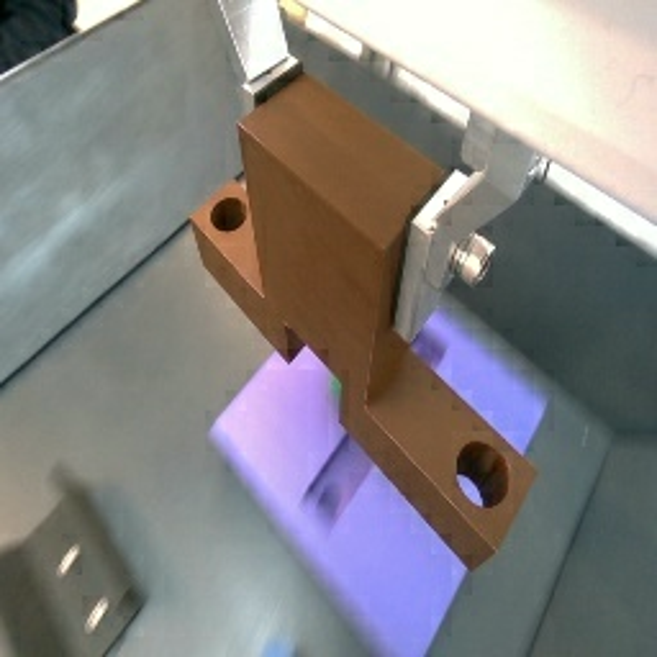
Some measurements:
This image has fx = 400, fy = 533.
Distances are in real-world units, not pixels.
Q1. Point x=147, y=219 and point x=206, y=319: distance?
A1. About 13.7 cm

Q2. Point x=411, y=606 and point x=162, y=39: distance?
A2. About 55.1 cm

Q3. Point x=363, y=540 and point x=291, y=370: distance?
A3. About 13.9 cm

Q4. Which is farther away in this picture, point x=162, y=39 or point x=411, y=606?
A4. Point x=162, y=39

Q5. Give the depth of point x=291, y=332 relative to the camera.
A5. About 18.5 cm

